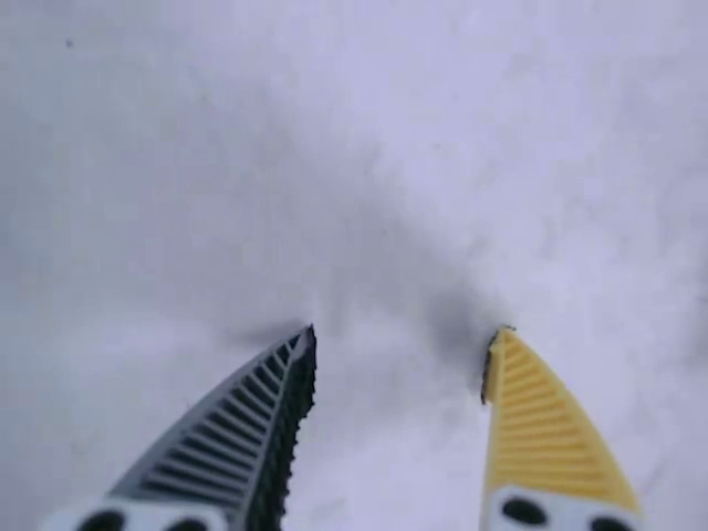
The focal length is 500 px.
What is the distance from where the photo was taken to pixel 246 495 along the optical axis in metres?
0.080

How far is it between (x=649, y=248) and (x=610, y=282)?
0.039 feet

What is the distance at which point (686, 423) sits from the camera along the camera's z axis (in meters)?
0.133

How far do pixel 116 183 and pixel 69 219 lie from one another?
0.049 feet

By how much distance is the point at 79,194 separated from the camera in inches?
4.55

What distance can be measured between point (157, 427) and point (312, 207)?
0.073 m

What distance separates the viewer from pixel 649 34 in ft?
0.347

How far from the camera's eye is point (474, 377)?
12.9cm

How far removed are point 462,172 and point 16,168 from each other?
0.102 metres

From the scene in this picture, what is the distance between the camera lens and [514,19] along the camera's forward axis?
10.5 centimetres

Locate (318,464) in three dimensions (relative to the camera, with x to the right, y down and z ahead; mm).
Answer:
(-10, 54, 137)

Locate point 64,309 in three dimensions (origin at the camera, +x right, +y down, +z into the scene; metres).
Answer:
(-0.072, 0.010, 0.124)

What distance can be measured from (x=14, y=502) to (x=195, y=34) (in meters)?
0.137

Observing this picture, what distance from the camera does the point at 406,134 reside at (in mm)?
112

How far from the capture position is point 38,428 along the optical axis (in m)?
0.134

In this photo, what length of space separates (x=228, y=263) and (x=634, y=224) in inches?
3.80

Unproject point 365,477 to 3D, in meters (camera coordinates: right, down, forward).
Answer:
(0.003, 0.058, 0.138)

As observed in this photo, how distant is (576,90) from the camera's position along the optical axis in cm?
10.9
